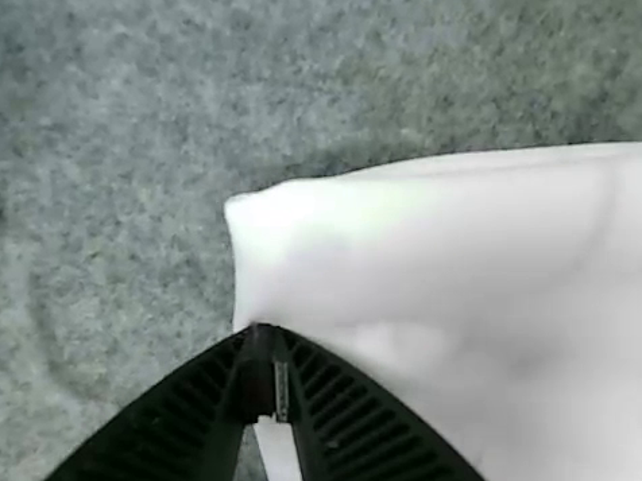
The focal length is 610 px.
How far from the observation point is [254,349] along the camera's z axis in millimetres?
113

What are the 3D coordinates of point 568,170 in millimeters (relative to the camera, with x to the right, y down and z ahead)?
(48, -14, 121)

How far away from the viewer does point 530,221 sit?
0.401 ft

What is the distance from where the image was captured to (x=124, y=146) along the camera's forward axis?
11.4 cm

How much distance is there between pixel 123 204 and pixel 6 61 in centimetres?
3.2

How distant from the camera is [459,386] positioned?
13.0 centimetres

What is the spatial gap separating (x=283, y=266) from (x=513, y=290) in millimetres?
47

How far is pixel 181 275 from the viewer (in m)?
0.12

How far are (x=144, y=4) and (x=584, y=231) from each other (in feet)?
0.31

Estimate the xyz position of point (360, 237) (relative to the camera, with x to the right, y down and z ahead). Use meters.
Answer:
(0.008, -0.001, 0.120)

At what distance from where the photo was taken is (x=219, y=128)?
0.377 feet

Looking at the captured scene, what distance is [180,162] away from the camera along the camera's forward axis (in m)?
0.12

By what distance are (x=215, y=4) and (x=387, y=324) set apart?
6.9 cm

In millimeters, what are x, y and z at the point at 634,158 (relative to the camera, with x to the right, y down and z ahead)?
(61, -16, 122)

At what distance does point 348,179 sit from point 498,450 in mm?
67

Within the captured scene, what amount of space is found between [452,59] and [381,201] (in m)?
0.03

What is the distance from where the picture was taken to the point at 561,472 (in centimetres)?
13.6

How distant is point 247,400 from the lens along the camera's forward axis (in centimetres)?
11.0
